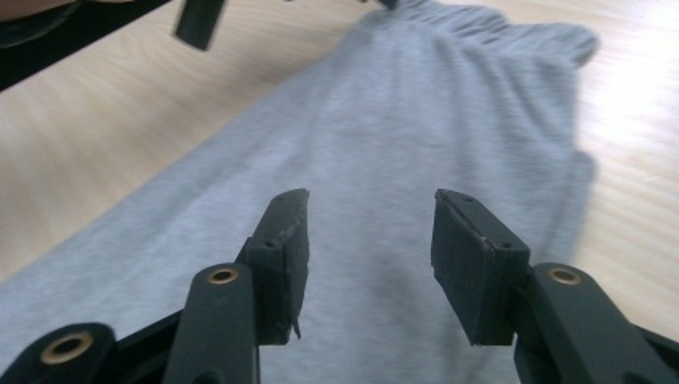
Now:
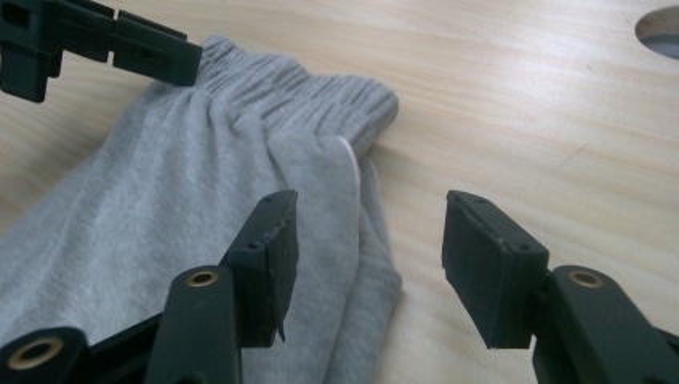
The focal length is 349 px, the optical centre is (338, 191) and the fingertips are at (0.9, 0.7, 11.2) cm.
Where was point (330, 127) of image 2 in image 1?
[549, 52]
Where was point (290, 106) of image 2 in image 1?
[500, 41]
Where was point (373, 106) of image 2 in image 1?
[582, 44]
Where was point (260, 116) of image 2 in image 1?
[480, 43]
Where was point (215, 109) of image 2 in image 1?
[440, 34]
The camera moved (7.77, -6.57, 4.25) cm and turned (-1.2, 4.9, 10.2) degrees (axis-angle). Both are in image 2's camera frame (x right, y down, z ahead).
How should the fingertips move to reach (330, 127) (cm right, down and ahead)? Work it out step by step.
Match in image 1: (549, 52)
Lens distortion: small
With the camera's turn undone = (549, 52) rotated by (1.2, -4.9, -10.2) degrees = (485, 18)
Shift in x = 485 − 330 = 155 px
Pixels from centre = 485 − 338 = 147 px
Depth = (focal length × move right − pixels from centre × move ahead) ÷ shift = (349 × 7.77 − 147 × 4.25) ÷ 155 = (2711.73 − 624.75) ÷ 155 = 2086.98 ÷ 155 = 13.5 cm
Right of the camera = (x − centre x) × depth ÷ focal length = (330 − 338) × 13.5 ÷ 349 = -0.3 cm
Down from the camera = (y − centre y) × depth ÷ focal length = (127 − 191) × 13.5 ÷ 349 = -2.5 cm
Offset = (right, down, depth) − fingertips = (-0.3, -2.5, 13.5) − (0.9, 0.7, 11.2) = (-1.2, -3.2, 2.3) cm
If I closed now, would that point be between the fingertips? no
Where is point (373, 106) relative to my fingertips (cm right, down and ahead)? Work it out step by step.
Match in image 1: (582, 44)
Lens distortion: small
With the camera's turn undone = (582, 44) rotated by (1.2, -4.9, -10.2) degrees = (514, 6)
Shift in x = 514 − 373 = 141 px
Pixels from centre = 514 − 338 = 176 px
Depth = (focal length × move right − pixels from centre × move ahead) ÷ shift = (349 × 7.77 − 176 × 4.25) ÷ 141 = (2711.73 − 748) ÷ 141 = 1963.73 ÷ 141 = 13.9 cm
Right of the camera = (x − centre x) × depth ÷ focal length = (373 − 338) × 13.9 ÷ 349 = 1.4 cm
Down from the camera = (y − centre y) × depth ÷ focal length = (106 − 191) × 13.9 ÷ 349 = -3.4 cm
Offset = (right, down, depth) − fingertips = (1.4, -3.4, 13.9) − (0.9, 0.7, 11.2) = (0.5, -4.1, 2.7) cm
If I closed now, would that point be between the fingertips? no
